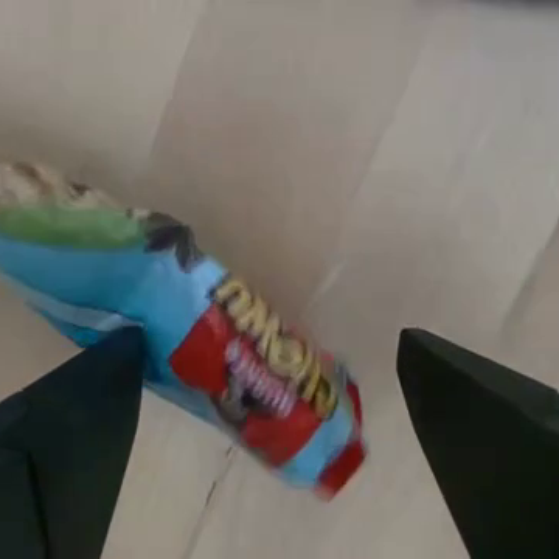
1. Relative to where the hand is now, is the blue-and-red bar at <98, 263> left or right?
Left
